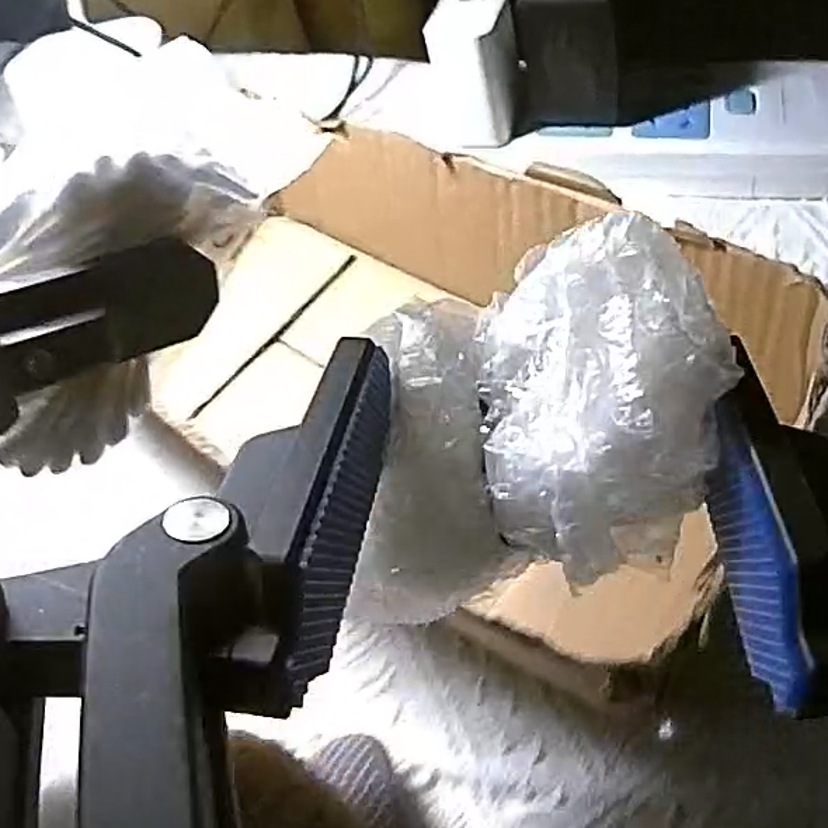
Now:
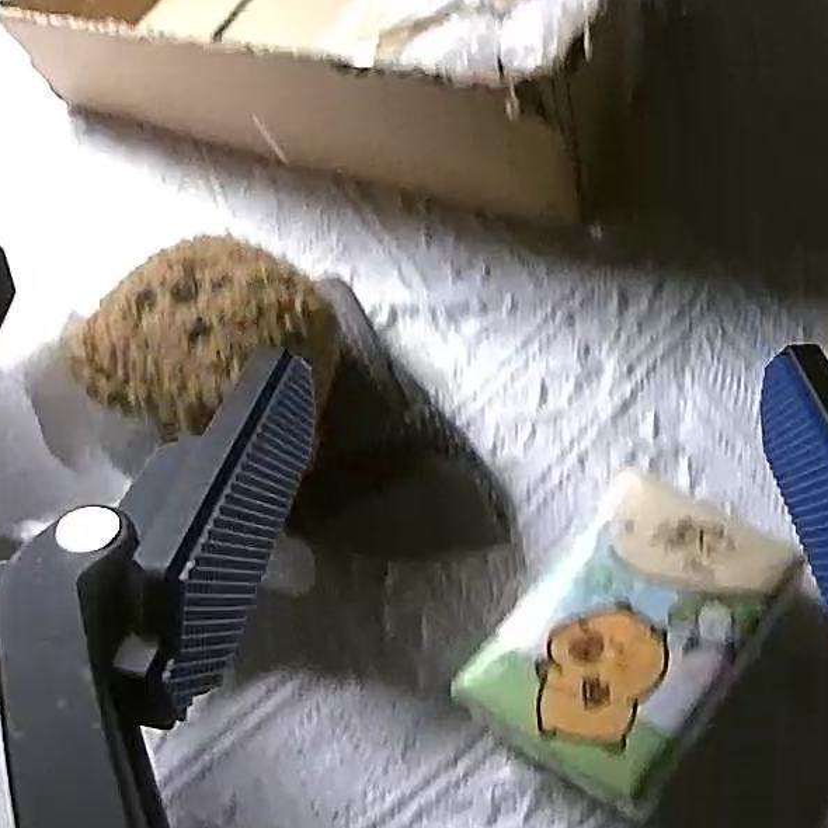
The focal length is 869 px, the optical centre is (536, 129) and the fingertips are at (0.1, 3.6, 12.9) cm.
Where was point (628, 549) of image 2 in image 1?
out of view
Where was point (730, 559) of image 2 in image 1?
out of view
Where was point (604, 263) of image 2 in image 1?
[667, 769]
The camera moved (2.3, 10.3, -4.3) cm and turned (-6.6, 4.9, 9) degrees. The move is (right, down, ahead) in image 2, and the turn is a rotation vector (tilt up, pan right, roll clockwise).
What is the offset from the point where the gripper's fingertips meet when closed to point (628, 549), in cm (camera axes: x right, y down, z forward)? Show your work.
Same point in image 1: out of view, so can't triangulate
Depth by eye ≈ 16.2 cm
Right of the camera ≈ 1.9 cm
Down from the camera ≈ 8.6 cm
From the fingertips = (right, down, depth) - fingertips = (1.9, 8.6, 16.2) - (0.1, 3.6, 12.9) = (1.8, 5.0, 3.3) cm
Between the fingers? no
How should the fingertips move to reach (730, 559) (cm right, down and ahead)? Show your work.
Same point in image 1: out of view, so can't triangulate
Depth by eye ≈ 15.5 cm
Right of the camera ≈ 3.9 cm
Down from the camera ≈ 8.6 cm
From the fingertips = (right, down, depth) - fingertips = (3.9, 8.6, 15.5) - (0.1, 3.6, 12.9) = (3.8, 5.0, 2.6) cm
Between the fingers? no
